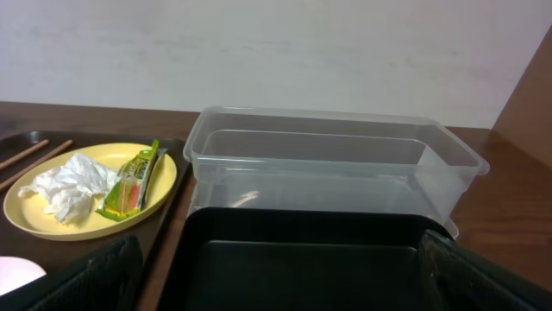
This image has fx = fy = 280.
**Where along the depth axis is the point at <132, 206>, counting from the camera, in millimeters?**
around 321 millimeters

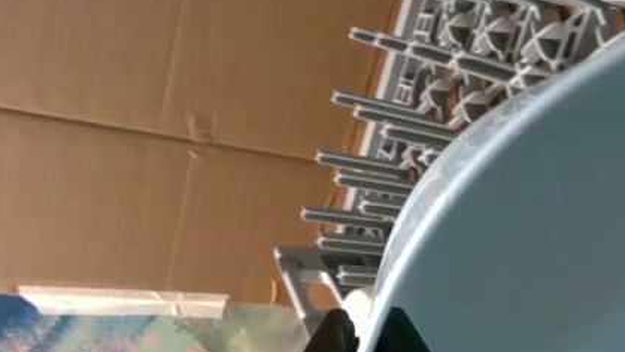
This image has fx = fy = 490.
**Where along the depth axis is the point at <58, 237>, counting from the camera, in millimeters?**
around 584 millimeters

